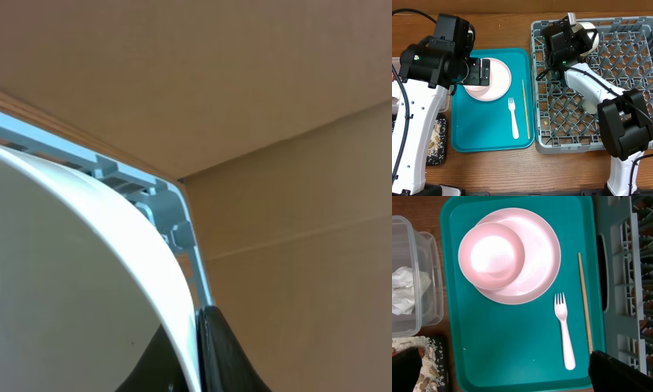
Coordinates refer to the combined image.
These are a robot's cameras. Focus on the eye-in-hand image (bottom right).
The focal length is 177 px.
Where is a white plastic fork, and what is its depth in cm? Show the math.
Position in the image: (565, 331)
Opposite edges: (558, 293), (570, 369)
Span in pixels = √((570 − 558)² + (369 − 293)²) = 77 px
Actual span ≈ 15.8 cm
Distance = focal length × actual span ÷ span in pixels = 177 × 15.8 ÷ 77 = 36.3 cm
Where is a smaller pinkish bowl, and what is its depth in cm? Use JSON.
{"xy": [491, 255], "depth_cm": 35.8}
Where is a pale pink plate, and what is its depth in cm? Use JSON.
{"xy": [540, 256], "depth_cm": 35.6}
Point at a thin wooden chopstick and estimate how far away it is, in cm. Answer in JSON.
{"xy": [585, 299], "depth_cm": 35.6}
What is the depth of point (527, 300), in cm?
34.5
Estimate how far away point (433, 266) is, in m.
0.362
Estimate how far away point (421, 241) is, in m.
0.327
